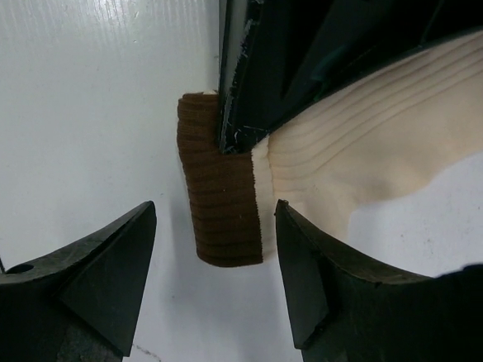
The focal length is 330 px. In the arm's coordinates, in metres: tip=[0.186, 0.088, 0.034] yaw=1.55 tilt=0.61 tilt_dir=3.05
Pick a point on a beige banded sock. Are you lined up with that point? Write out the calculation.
Beige banded sock: at (376, 141)
Going straight down, the gripper lands at: (213, 209)
Gap right in the picture ~ 0.086 m
Gap up in the picture ~ 0.026 m
Picture right, in the arm's axes = (cos(yaw), sin(yaw)) = (cos(1.55), sin(1.55)) = (0.021, 1.000)
Picture up, in the arm's axes = (-sin(yaw), cos(yaw)) = (-1.000, 0.021)
Move = gap right * picture right + gap up * picture up = 0.086 * (0.021, 1.000) + 0.026 * (-1.000, 0.021) = (-0.024, 0.087) m
Goal = tip + move = (0.186, 0.088) + (-0.024, 0.087) = (0.162, 0.175) m
Distance to move = sqrt((-0.024)**2 + 0.087**2) = 0.090 m
Lined up (within 0.02 m)? 0.090 >= 0.02, so no
